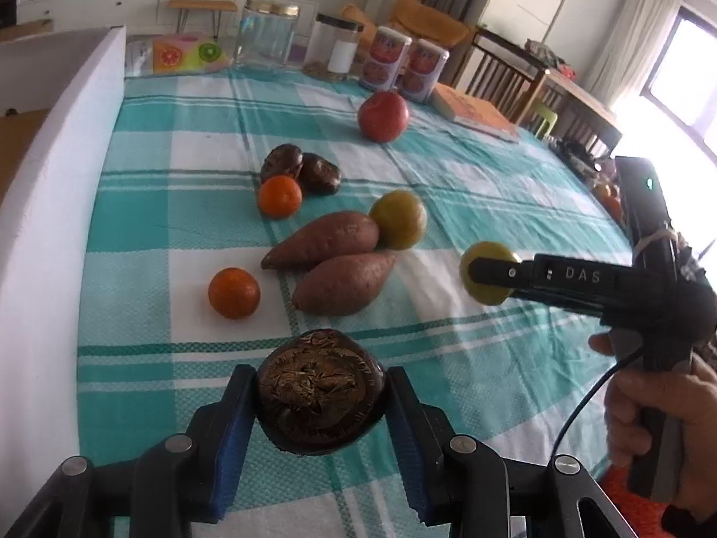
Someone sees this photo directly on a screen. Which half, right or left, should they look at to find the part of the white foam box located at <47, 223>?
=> Left
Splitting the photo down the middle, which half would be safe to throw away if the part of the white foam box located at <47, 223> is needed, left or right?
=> Right
